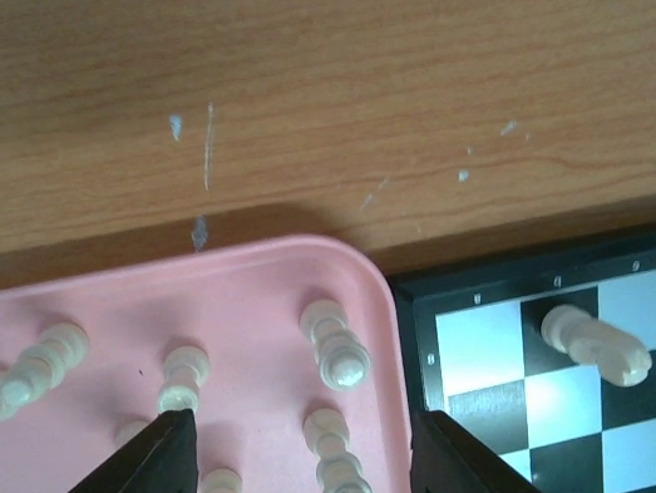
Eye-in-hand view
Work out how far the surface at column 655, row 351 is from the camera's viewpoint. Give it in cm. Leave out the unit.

19.9

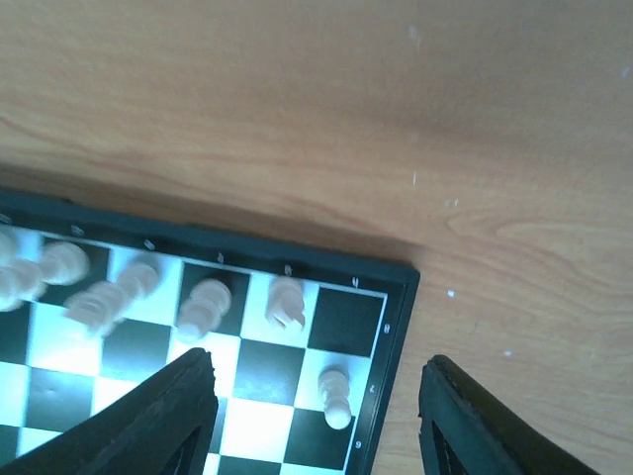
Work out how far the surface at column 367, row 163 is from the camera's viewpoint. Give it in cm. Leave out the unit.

18.9

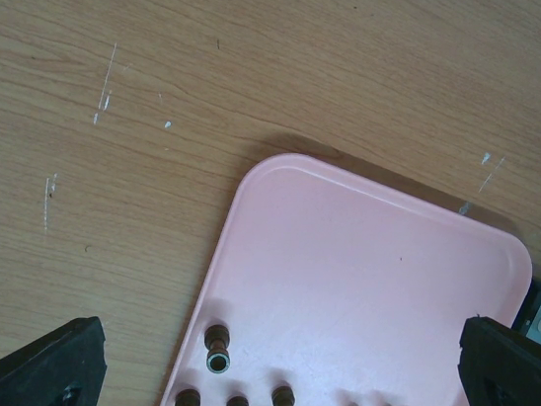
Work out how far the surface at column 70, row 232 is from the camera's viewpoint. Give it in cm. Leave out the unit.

23.1

